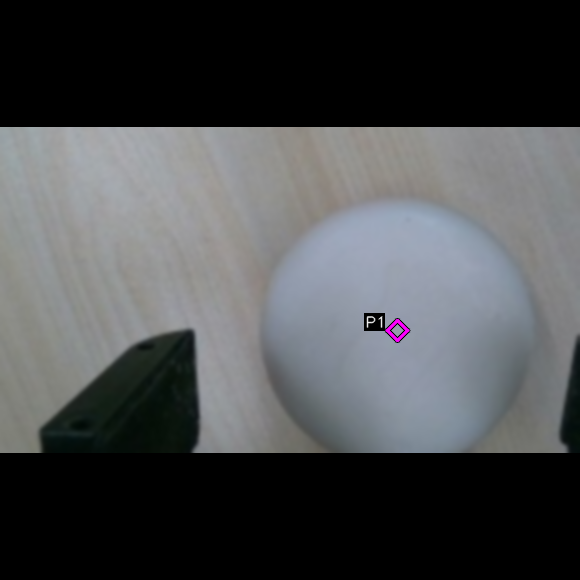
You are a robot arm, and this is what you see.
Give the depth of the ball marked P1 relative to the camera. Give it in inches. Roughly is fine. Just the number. 5
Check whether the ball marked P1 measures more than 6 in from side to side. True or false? false
